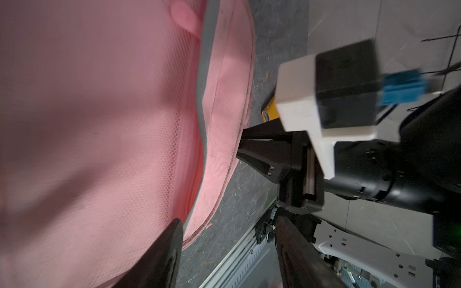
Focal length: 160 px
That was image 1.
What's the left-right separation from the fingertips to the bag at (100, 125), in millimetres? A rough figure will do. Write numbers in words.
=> Seventy-two millimetres left.
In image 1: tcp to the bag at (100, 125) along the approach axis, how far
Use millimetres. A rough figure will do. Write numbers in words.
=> Twenty-three millimetres.
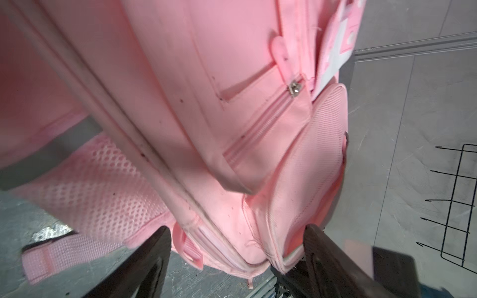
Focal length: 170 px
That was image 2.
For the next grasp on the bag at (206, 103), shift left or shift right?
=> Left.
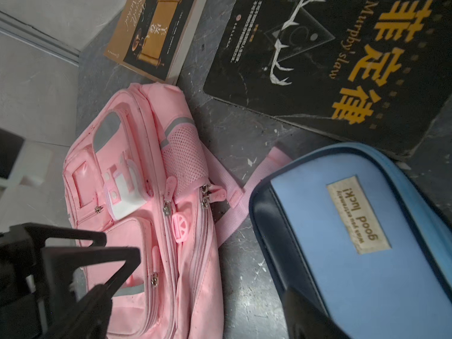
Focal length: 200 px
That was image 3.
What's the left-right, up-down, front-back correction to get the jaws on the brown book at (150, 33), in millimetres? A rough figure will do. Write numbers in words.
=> Seventy-five millimetres left, then one hundred forty-two millimetres up, then three hundred sixty-three millimetres forward.
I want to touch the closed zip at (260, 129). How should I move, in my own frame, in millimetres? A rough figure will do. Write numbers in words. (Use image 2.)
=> Fifteen millimetres right, then forty-seven millimetres up, then thirty-five millimetres forward.
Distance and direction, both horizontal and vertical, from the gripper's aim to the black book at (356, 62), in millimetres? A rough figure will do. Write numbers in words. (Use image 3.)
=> One hundred thirty-three millimetres right, then ninety-four millimetres up.
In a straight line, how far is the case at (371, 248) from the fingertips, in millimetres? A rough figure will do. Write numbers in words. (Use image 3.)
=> One hundred twenty-eight millimetres.
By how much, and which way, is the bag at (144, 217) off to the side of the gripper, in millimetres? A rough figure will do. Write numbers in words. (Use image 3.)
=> Seventy millimetres left.
